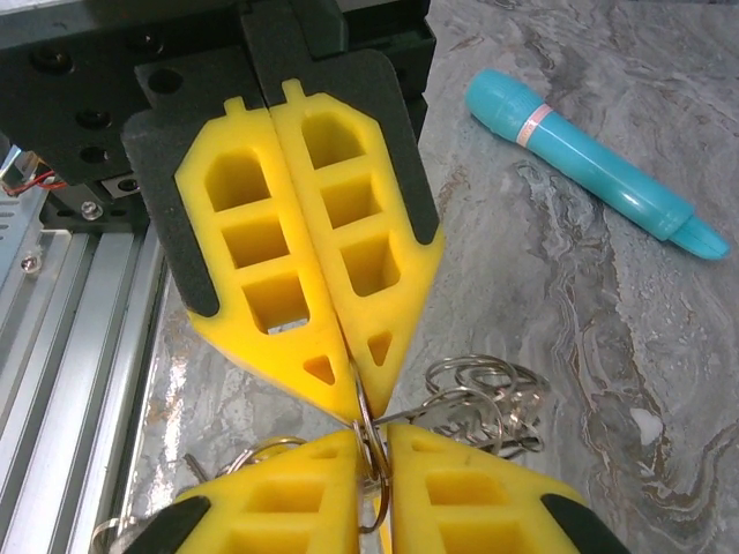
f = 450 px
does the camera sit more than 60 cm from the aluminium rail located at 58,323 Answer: no
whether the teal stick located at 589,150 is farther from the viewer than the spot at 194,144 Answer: yes
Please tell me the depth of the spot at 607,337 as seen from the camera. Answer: about 29.8 cm
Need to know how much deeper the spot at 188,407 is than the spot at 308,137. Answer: about 16.3 cm
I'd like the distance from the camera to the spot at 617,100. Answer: about 44.8 cm
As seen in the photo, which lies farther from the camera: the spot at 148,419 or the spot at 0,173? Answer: the spot at 0,173
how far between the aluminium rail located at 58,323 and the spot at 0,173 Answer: about 11.9 cm
